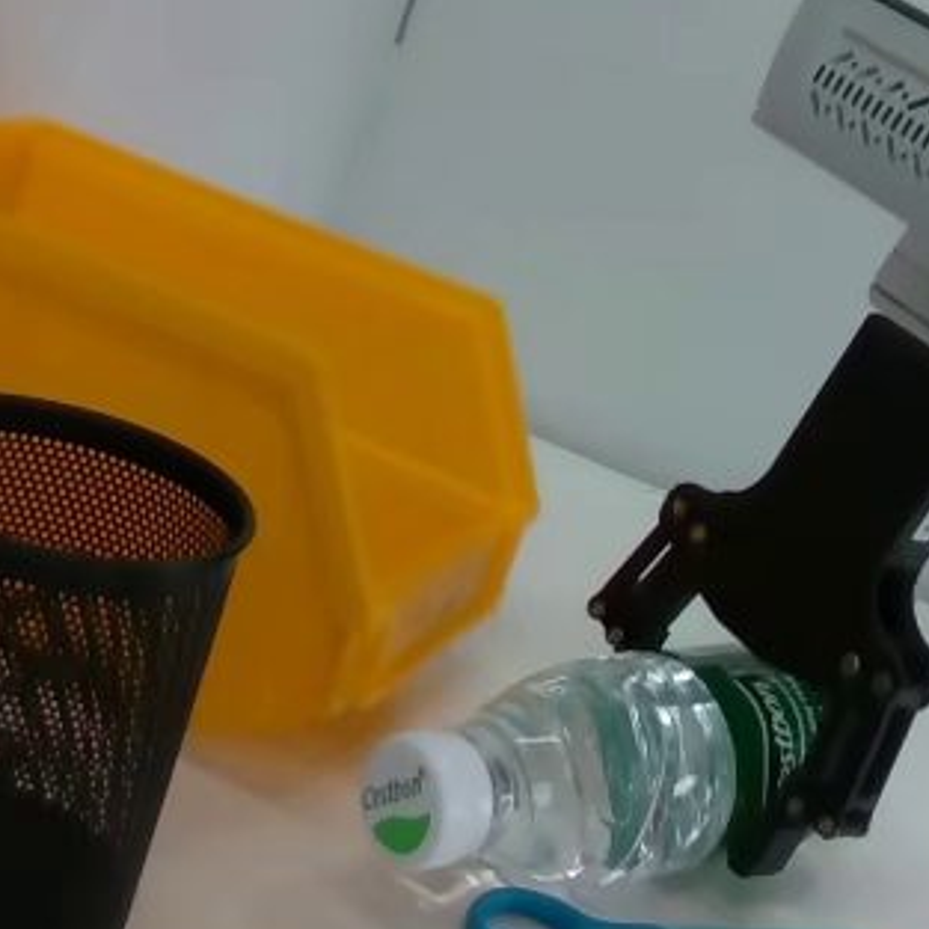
Determine whether the bottle is narrower than 28 millimeters.
No.
